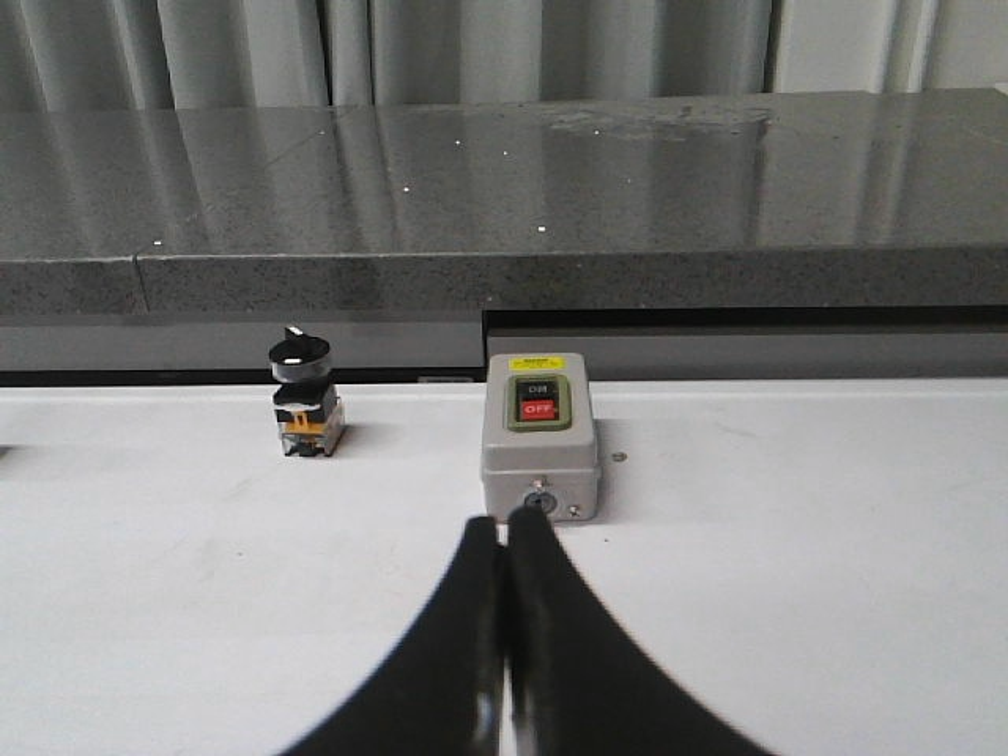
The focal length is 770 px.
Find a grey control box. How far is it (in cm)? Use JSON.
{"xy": [541, 448], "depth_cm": 37.6}
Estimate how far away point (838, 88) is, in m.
1.02
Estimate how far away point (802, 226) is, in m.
0.51
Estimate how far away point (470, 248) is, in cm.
50.2
